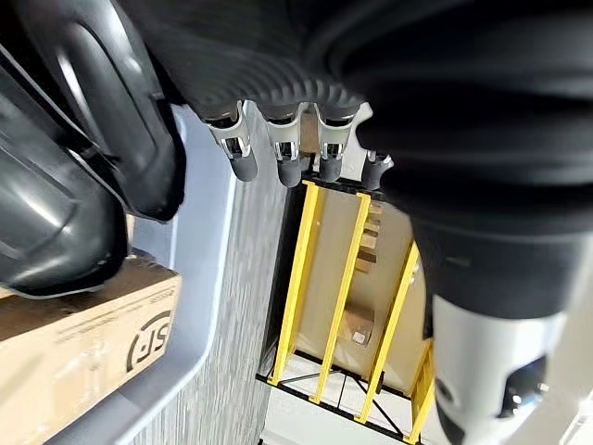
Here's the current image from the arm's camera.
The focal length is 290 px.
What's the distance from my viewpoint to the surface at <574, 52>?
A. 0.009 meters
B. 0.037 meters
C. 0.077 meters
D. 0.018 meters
B
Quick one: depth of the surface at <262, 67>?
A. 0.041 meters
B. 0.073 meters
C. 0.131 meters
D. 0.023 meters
B
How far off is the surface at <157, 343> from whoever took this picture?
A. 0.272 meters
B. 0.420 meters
B
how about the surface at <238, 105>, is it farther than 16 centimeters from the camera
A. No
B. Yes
A
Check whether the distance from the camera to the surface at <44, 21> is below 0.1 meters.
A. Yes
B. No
B
